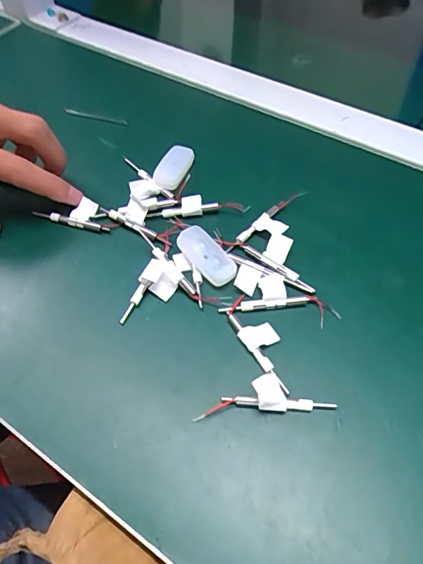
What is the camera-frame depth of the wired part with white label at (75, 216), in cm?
30.4
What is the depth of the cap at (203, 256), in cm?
26.7
